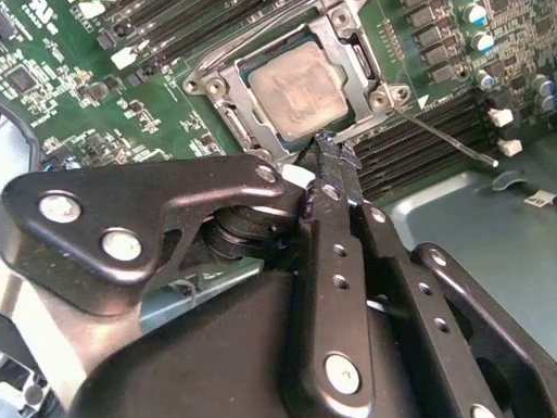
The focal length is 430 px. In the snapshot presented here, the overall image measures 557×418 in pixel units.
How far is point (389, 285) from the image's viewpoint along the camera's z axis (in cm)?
9.5

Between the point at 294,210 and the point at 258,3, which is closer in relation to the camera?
the point at 294,210

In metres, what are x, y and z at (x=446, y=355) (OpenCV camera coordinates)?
(0.029, 0.025, 0.074)

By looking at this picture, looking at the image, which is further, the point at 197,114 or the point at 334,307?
the point at 197,114

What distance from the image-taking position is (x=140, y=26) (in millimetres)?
199

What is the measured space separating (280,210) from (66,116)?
6.78 inches

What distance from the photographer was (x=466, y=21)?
0.198 meters

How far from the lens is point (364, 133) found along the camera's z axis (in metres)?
0.235

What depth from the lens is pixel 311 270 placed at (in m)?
0.083

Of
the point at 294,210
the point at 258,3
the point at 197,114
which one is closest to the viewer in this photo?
the point at 294,210

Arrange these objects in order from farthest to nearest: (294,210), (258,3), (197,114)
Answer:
(197,114) > (258,3) > (294,210)

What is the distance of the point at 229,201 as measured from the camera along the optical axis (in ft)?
0.330

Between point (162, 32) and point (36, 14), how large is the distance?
6.0 cm

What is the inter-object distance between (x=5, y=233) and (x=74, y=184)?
14mm

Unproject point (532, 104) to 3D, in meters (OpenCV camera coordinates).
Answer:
(0.138, -0.057, 0.225)

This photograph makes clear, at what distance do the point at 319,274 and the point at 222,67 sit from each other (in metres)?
0.157

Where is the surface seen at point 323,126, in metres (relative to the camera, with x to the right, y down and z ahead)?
(0.024, -0.043, 0.224)

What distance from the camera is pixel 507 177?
0.228 metres

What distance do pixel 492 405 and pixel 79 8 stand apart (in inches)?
8.72

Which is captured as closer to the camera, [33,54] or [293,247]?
[293,247]

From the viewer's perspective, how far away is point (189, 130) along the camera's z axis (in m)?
0.235

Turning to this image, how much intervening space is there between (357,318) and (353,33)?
0.547 ft

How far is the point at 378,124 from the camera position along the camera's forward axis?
232 millimetres
